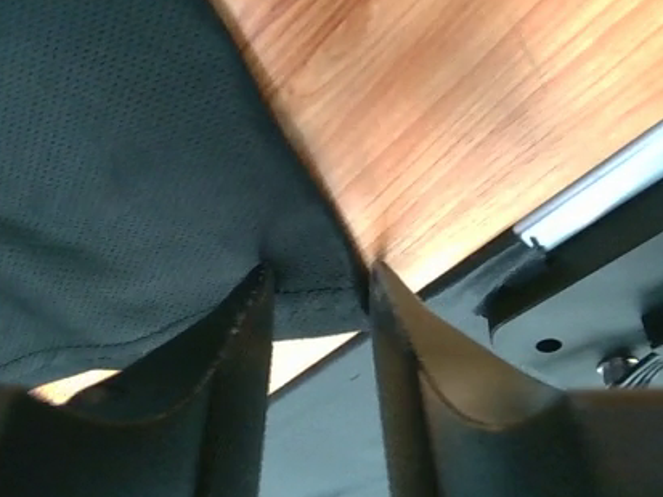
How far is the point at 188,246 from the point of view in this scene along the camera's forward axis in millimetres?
140

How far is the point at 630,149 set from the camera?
0.375ft

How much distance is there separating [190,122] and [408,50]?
0.04 meters

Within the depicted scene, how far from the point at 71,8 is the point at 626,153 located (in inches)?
4.00

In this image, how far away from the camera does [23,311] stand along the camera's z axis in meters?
0.16

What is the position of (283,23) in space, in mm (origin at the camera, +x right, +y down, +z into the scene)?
(-8, -37, 99)

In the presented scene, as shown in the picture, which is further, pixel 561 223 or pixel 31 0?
pixel 561 223

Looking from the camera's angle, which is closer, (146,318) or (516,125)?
(516,125)

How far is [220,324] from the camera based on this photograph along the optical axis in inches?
4.32

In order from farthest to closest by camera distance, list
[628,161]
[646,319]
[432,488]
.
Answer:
1. [646,319]
2. [628,161]
3. [432,488]

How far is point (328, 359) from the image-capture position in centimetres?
17.5

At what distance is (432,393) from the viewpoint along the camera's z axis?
81 millimetres

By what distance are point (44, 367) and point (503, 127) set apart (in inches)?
5.76

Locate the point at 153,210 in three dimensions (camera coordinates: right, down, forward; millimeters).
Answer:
(-38, -8, 132)

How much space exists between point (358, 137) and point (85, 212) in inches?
2.44

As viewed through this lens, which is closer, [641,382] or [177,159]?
[177,159]

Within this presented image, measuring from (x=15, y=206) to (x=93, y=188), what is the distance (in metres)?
0.02

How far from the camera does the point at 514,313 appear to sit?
146 mm

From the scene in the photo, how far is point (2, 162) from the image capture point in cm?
12.4

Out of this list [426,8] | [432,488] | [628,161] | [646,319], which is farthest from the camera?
[646,319]

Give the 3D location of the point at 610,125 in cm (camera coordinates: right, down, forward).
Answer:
(5.0, -2.2, 11.0)

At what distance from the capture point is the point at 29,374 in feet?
0.61

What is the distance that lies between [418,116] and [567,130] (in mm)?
27
